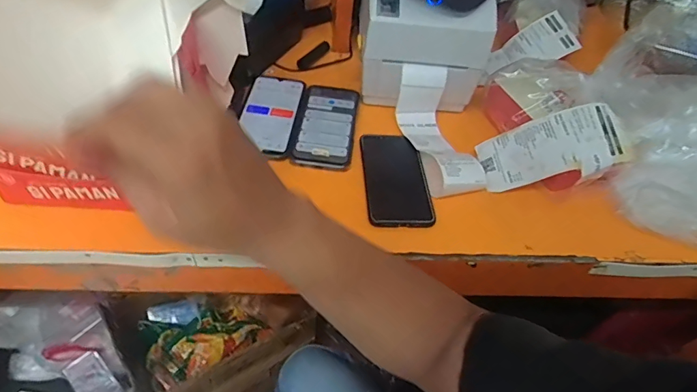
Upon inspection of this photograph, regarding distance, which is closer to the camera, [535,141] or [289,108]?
[535,141]

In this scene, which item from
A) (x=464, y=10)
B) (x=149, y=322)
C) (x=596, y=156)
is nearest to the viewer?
(x=596, y=156)

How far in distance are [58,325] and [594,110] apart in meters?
1.137

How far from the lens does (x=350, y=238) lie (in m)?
0.337

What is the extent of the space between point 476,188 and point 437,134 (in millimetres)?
125

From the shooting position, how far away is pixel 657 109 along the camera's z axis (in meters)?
0.599

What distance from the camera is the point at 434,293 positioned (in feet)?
1.270

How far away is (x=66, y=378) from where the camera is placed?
1.038 m

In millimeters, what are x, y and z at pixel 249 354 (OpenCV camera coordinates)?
(-194, 310, 890)

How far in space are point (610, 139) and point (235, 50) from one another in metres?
0.457

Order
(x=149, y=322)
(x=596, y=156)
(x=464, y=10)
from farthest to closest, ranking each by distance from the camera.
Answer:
(x=149, y=322) → (x=464, y=10) → (x=596, y=156)

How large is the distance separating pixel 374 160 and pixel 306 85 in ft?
0.657

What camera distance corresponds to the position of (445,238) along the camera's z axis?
585 mm

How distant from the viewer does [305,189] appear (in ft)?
1.913

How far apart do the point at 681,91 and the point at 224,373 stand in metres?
0.891

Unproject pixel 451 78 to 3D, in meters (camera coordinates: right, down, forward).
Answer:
(0.145, -0.166, 0.644)

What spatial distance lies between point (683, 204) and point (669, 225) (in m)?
0.035

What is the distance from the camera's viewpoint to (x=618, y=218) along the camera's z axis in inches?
22.23

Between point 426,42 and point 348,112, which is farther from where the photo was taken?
point 348,112

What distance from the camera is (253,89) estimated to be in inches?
26.81

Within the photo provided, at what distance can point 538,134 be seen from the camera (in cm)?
57.5

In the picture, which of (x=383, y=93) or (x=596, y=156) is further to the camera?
(x=383, y=93)

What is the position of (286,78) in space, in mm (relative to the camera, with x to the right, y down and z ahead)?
(-97, -183, 712)
